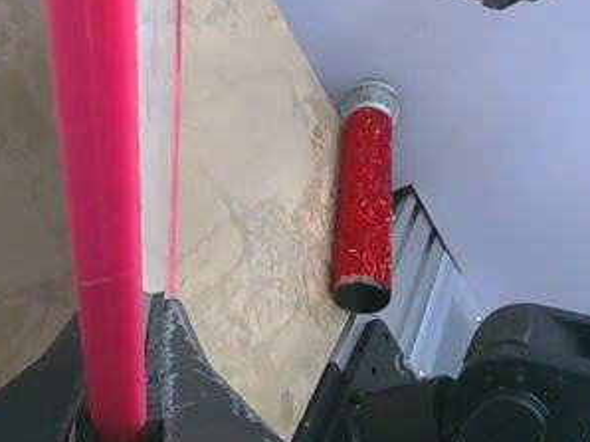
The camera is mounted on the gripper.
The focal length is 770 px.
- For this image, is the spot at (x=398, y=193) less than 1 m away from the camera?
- Yes
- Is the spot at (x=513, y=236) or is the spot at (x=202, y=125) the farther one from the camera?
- The spot at (x=513, y=236)
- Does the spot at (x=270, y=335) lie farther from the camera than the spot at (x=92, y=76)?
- Yes
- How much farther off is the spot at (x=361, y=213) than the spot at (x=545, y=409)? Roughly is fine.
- Approx. 0.17 m
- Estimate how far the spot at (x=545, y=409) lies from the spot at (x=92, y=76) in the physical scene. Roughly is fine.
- Approx. 0.38 m
